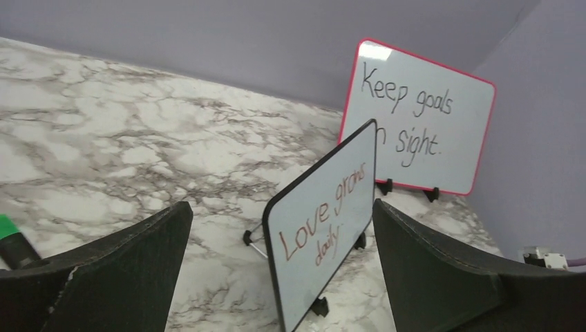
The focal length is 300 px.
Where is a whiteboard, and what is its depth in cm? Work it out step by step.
Location: (428, 102)
Edges: (398, 184), (429, 60)
Size in pixels = sqrt((429 - 398)^2 + (184 - 60)^2) = 128 px
Actual size ≈ 29.5 cm
Distance from the camera = focal length * actual size / size in pixels = 300 * 29.5 / 128 = 69.1 cm
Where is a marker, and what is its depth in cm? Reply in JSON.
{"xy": [19, 255], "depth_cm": 32.8}
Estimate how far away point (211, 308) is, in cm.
39.0
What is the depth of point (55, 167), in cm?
42.2
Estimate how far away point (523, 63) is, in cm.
78.0
